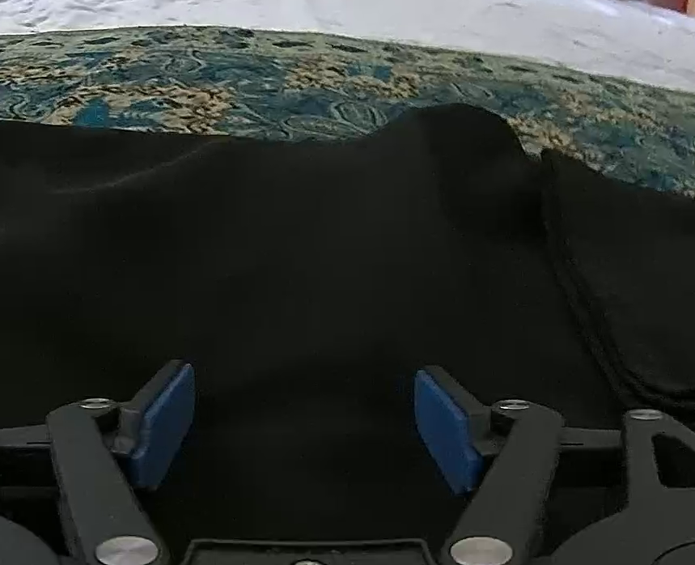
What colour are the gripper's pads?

The gripper's pads are blue.

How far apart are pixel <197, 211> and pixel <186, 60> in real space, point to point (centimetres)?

Measured in 3D, the distance from pixel <197, 211> to pixel <186, 60> is 28.9 cm.

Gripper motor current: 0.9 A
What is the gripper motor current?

The gripper motor current is 0.9 A.

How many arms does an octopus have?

Eight arms.

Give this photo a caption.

An open robot gripper hovers over dark fabric spread on a floral cloth.

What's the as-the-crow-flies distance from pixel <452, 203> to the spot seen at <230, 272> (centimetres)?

The straight-line distance between pixel <452, 203> and the spot seen at <230, 272> is 10.4 cm.

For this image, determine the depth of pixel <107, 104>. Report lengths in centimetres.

Pixel <107, 104> lies at roughly 35.1 cm from the camera.

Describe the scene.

A two-fingered gripper is open over a large piece of dark fabric. The fabric lies on a patterned cloth with a floral design, and a pale surface is visible beyond it.

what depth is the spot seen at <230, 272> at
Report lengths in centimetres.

The depth of the spot seen at <230, 272> is 19.9 cm.

